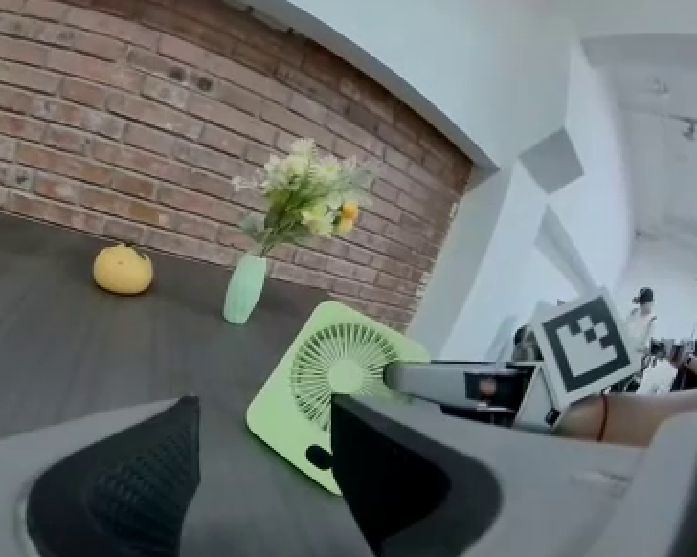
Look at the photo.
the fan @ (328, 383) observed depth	11.3 in
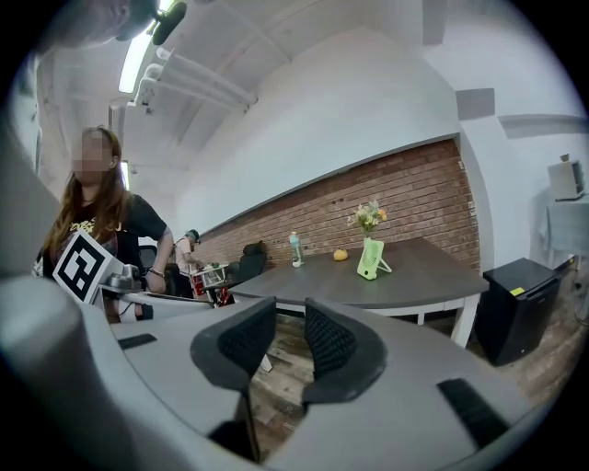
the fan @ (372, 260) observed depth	21.0 in
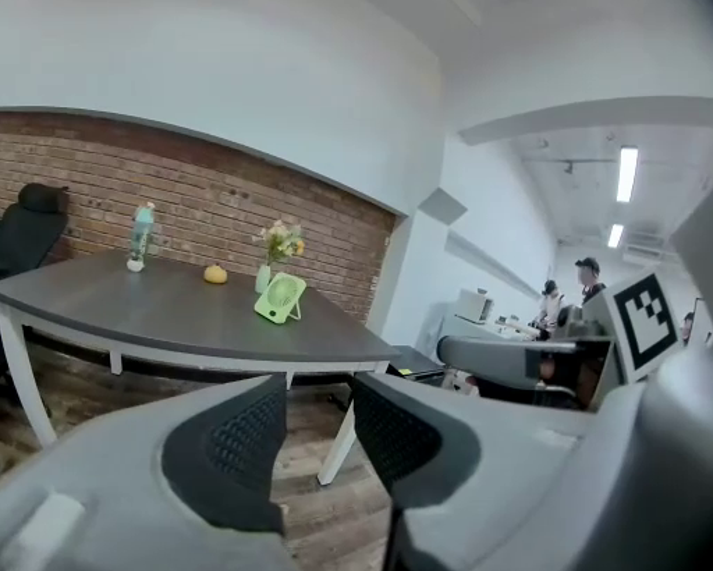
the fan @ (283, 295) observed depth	26.1 in
